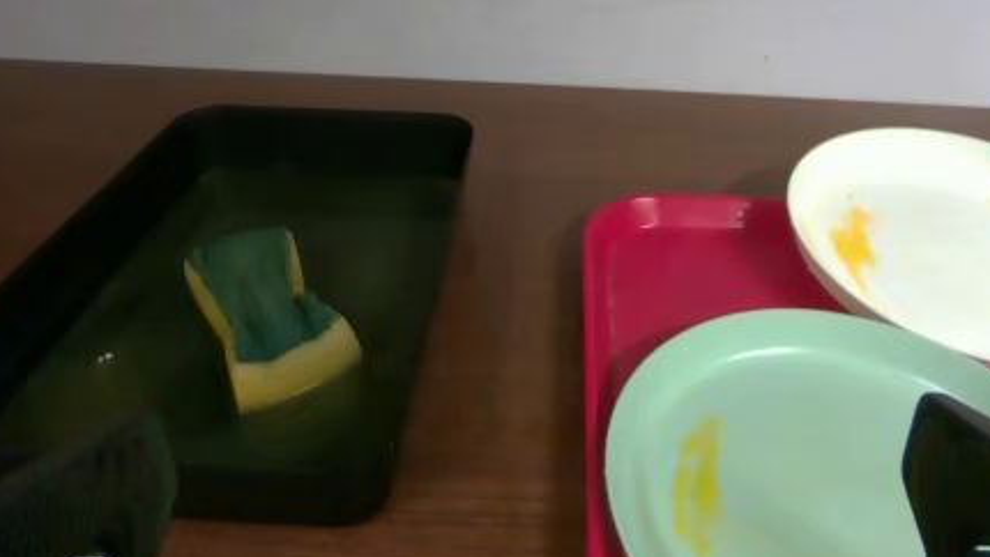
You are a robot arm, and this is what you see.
The along-axis distance from the fingertips to the tray near 694,258 works out to 285 millimetres.
The forward distance from the fingertips along the gripper's axis to the white plate near 965,245 is 287 millimetres.
The tray near 694,258 is positioned to the gripper's right.
